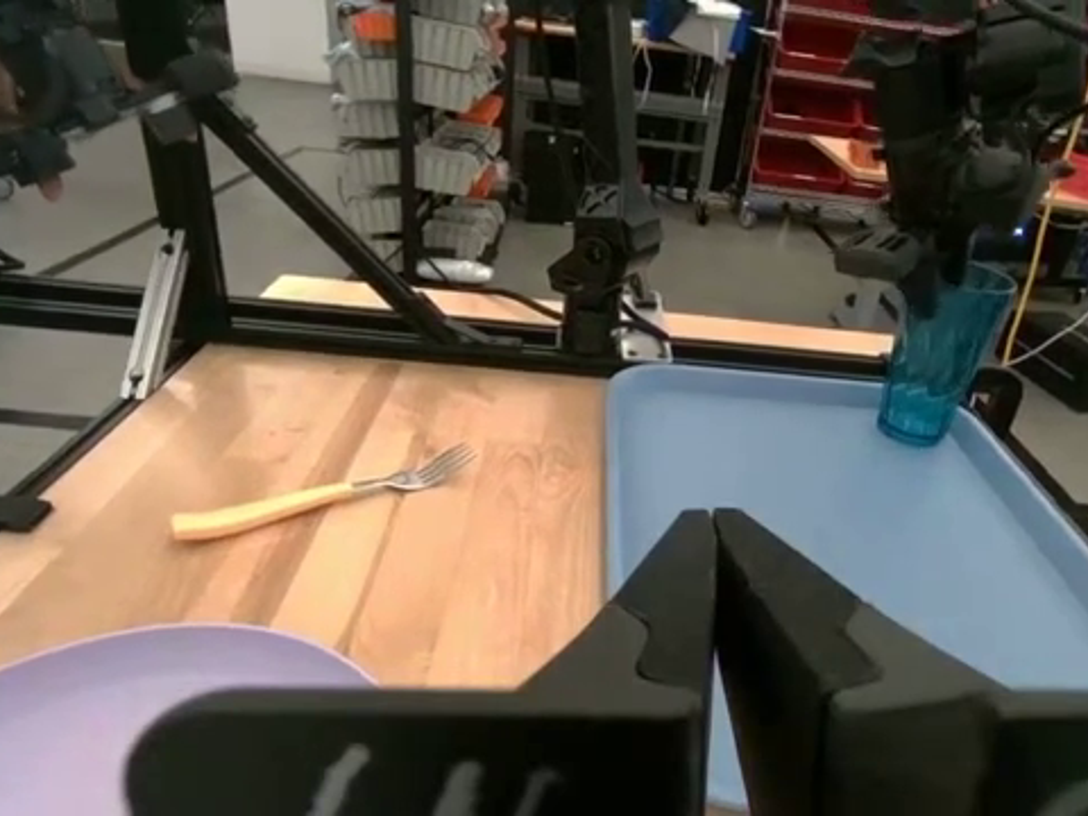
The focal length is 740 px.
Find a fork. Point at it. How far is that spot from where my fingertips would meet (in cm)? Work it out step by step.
Where the fingertips would meet: at (705, 539), depth ≈ 10.9 cm
Fork: at (221, 522), depth ≈ 44.6 cm
Forward = object depth - fingertip depth = 44.6 - 10.9 = 33.7 cm
Right of the fingertips ≈ -26.0 cm
Down from the fingertips ≈ 4.7 cm
Distance = sqrt(forward^2 + right^2 + down^2) = sqrt(33.7^2 + (-26.0)^2 + 4.7^2) = 42.8 cm
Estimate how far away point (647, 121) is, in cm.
360.9
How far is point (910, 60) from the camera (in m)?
0.487
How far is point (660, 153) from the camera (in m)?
3.701
